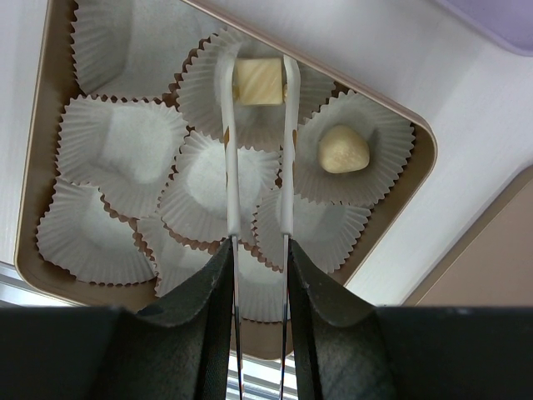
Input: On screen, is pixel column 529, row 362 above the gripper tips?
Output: no
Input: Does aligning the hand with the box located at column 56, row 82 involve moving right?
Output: no
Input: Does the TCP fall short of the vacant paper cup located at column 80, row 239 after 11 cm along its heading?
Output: no
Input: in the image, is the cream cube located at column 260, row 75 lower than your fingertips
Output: no
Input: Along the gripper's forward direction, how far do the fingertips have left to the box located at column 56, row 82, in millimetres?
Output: 63 mm
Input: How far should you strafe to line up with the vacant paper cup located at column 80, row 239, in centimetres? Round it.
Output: left 13 cm
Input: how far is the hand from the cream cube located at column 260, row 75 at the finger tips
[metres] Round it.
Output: 0.09 m
